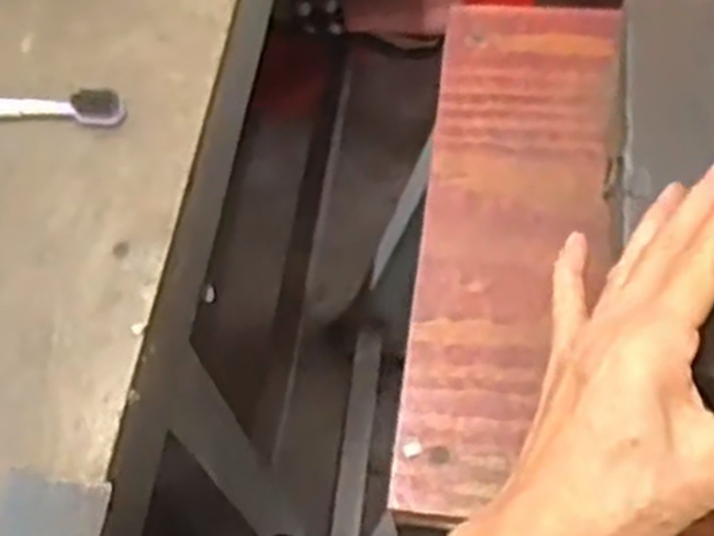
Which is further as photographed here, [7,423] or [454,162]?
[454,162]

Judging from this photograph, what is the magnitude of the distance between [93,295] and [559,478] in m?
0.245

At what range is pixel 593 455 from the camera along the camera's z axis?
33.3cm

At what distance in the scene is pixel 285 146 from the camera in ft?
4.120

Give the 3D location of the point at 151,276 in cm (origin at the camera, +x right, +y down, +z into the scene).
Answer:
(-9.9, 0.4, 47.6)

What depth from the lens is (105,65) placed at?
0.536 metres

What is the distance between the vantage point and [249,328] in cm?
125.3

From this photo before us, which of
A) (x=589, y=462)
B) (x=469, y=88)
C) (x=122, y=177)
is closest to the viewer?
(x=589, y=462)

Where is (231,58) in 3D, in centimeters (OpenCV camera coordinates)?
(-7.0, -11.7, 54.6)

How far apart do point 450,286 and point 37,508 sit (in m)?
0.219

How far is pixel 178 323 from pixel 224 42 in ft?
0.517

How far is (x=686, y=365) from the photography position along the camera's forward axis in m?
0.338

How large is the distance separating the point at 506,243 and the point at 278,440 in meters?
0.591

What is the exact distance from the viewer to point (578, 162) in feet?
1.728

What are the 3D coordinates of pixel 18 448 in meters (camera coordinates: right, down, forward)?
(-0.150, 0.080, 0.440)

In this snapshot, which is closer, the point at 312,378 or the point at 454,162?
the point at 454,162

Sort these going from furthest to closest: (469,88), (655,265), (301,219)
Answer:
(301,219) → (469,88) → (655,265)

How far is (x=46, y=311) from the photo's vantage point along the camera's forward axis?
1.542 feet

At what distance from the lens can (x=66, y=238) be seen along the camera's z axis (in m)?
0.486

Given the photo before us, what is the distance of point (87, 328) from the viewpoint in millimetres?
467

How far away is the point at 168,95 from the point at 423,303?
6.93 inches

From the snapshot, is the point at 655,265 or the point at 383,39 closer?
the point at 655,265

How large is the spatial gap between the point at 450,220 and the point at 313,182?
63.5cm
